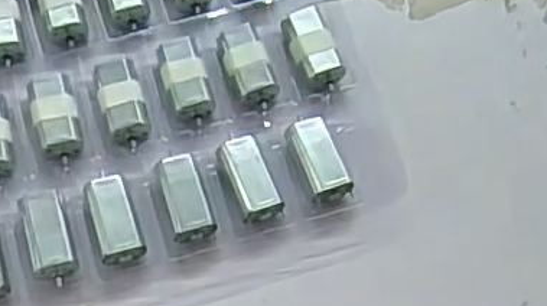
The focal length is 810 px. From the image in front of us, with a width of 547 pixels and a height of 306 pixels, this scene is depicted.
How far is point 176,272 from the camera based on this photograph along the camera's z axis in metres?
0.272

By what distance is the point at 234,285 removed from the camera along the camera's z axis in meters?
0.271

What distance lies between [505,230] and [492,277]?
1.8cm

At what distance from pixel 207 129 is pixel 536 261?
122mm

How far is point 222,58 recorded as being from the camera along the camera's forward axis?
29.2 cm

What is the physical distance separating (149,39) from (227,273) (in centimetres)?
9.2

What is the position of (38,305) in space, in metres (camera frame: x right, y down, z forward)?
(-0.078, 0.051, 0.265)

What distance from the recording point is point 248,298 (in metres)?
0.269

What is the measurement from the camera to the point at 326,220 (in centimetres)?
27.7

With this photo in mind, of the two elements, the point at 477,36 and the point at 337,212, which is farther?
the point at 477,36

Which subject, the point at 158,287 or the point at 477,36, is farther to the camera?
the point at 477,36

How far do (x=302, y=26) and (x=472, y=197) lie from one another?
8.6 cm

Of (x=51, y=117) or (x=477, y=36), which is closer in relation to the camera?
(x=51, y=117)

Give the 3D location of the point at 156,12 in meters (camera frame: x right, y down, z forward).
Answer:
(-0.044, -0.052, 0.301)

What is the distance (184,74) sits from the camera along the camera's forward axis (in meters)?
0.286

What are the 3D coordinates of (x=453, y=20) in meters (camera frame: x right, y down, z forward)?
(0.069, -0.050, 0.311)

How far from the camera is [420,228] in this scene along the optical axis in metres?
0.276

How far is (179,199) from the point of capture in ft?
0.882

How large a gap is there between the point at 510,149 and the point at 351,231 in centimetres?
6.7

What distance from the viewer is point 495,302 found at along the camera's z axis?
271mm

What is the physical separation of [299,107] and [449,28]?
0.068 metres
